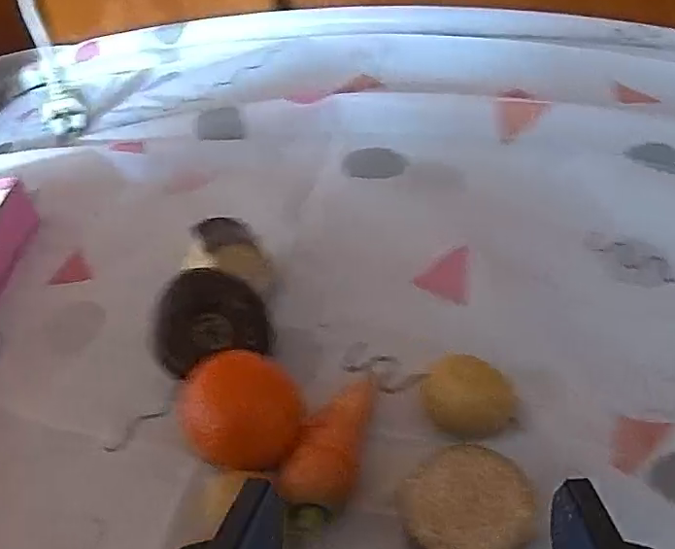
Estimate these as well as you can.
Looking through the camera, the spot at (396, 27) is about 37.9 cm away.
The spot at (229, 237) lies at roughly 22.9 cm from the camera.
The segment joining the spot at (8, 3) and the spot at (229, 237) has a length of 45.2 cm.
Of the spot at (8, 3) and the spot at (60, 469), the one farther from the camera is the spot at (8, 3).
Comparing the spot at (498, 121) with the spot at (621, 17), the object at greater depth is the spot at (621, 17).
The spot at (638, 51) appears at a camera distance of 33.1 cm.
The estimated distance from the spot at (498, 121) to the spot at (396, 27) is 14.3 cm.
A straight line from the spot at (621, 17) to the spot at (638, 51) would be 3.2 cm long.
